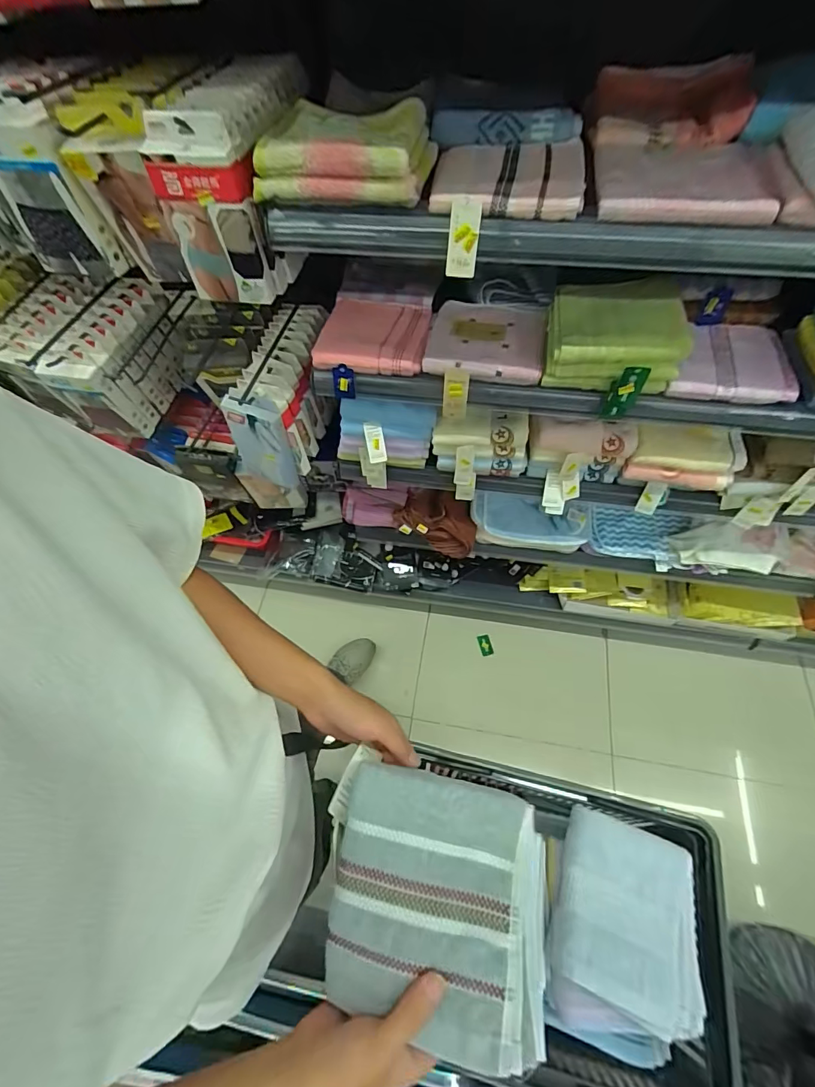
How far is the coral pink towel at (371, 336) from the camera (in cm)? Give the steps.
Endpoints: (317, 337), (428, 337)
True size ≈ 19.6 cm
Size in the image = 428 - 317 = 111 px
Focal length ≈ 430 px
Distance = focal length · true size / size in the image = 430 · 19.6 / 111 = 75.9 cm
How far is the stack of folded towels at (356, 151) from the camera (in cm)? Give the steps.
Endpoints: (252, 154), (437, 154)
True size ≈ 22.2 cm
Size in the image = 437 - 252 = 185 px
Distance = focal length · true size / size in the image = 430 · 22.2 / 185 = 51.6 cm
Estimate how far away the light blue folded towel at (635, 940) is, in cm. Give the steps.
Endpoints: (625, 822), (625, 1030)
True size ≈ 26.2 cm
Size in the image = 1030 - 822 = 208 px
Distance = focal length · true size / size in the image = 430 · 26.2 / 208 = 54.2 cm
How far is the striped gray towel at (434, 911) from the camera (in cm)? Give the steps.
Endpoints: (434, 773), (434, 1059)
True size ≈ 24.5 cm
Size in the image = 1059 - 773 = 286 px
Distance = focal length · true size / size in the image = 430 · 24.5 / 286 = 36.8 cm
